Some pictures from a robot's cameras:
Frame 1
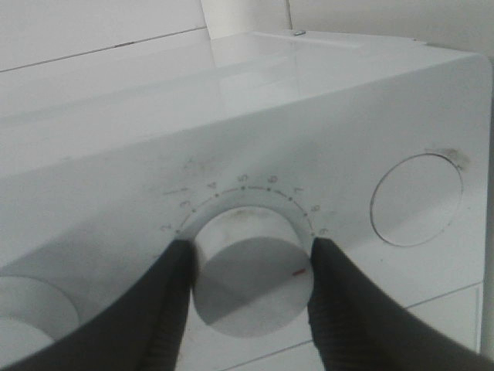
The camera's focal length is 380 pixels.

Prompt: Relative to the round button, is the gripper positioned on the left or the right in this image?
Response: Left

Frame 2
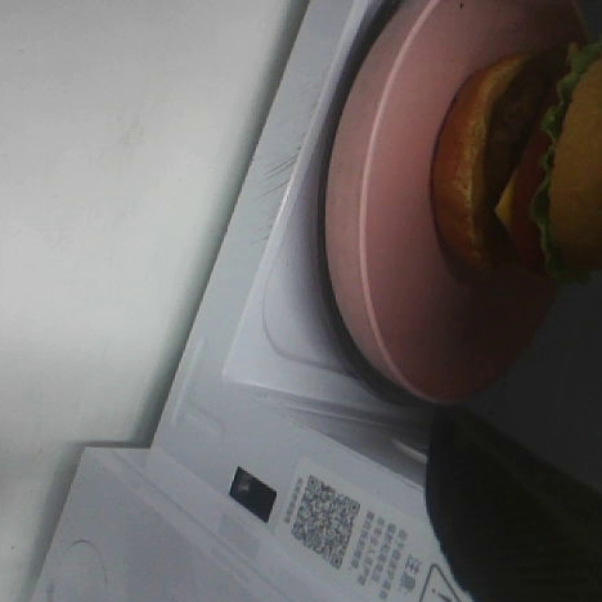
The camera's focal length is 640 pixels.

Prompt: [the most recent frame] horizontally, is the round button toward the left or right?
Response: Left

